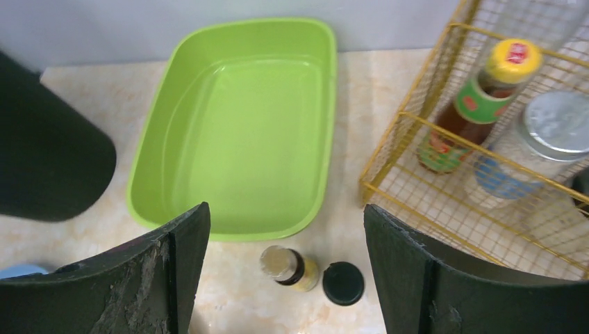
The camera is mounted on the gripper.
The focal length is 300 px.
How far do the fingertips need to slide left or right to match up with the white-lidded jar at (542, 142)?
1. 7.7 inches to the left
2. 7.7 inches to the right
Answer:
2
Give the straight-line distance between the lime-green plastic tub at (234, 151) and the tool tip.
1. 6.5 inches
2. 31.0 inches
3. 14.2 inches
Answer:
3
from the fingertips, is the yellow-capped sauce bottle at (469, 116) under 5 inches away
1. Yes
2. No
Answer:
2
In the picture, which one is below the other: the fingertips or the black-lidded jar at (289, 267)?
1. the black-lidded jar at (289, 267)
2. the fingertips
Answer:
1
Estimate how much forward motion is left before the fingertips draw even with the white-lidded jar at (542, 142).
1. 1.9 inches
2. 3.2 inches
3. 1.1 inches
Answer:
2
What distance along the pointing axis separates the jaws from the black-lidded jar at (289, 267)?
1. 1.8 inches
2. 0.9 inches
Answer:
2
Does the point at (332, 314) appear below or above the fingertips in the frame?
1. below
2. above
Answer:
1
